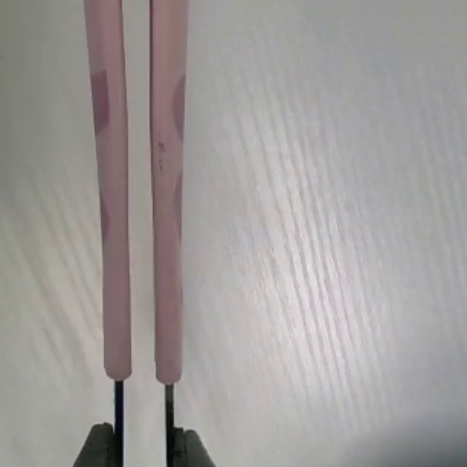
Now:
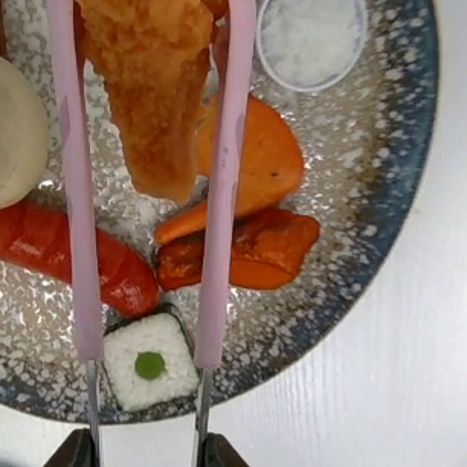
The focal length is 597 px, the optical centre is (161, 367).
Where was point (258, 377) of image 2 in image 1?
out of view
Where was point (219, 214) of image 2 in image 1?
moved
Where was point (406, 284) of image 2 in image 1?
[30, 182]
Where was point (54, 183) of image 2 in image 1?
out of view
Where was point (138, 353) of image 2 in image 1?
out of view
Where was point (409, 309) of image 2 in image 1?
[53, 221]
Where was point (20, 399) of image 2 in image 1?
out of view
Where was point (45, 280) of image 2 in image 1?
out of view
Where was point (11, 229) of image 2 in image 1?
out of view
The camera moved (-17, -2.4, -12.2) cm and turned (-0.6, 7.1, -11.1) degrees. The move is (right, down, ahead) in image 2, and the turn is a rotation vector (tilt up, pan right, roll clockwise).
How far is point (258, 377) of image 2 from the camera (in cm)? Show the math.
Match in image 1: out of view, so can't triangulate
Estimated depth ≈ 29.2 cm
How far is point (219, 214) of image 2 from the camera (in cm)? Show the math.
Match in image 1: it moved, so can't triangulate
Estimated depth ≈ 12.4 cm
